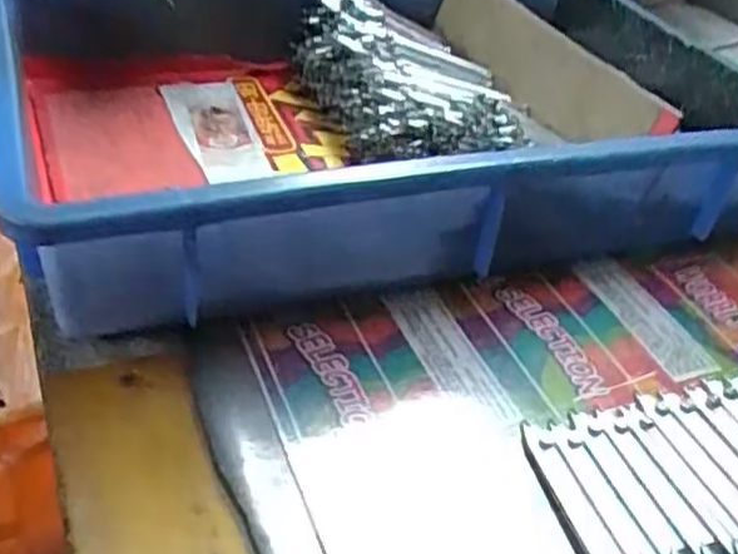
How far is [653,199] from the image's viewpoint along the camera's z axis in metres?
0.433

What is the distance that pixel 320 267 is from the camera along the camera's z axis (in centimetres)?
37.5

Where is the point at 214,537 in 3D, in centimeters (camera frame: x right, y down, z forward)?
(-5.5, 9.3, 29.5)

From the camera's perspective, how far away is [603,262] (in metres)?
0.454

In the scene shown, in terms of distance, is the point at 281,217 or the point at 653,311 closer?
the point at 281,217

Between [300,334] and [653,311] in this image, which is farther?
[653,311]

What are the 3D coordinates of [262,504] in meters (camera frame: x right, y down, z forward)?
(-0.040, 0.085, 0.307)

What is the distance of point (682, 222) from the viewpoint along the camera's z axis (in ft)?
1.493

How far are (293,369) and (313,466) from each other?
54 mm

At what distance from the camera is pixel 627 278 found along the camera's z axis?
443 mm

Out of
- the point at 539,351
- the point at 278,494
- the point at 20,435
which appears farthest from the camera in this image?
the point at 20,435

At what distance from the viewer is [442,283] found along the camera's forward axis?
1.360 feet

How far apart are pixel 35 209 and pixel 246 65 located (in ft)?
0.967

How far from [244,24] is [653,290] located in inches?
12.13

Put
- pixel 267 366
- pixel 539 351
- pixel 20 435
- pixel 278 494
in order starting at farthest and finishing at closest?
1. pixel 20 435
2. pixel 539 351
3. pixel 267 366
4. pixel 278 494

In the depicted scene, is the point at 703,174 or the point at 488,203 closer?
the point at 488,203

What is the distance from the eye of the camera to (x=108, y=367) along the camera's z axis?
0.360m

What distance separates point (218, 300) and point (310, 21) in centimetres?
26.7

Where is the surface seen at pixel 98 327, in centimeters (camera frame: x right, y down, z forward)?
(-12.0, 2.2, 36.6)

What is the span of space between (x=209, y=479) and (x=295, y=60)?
350mm

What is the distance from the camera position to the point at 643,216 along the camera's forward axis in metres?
0.441

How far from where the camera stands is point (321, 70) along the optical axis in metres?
0.568

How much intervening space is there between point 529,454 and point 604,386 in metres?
0.061
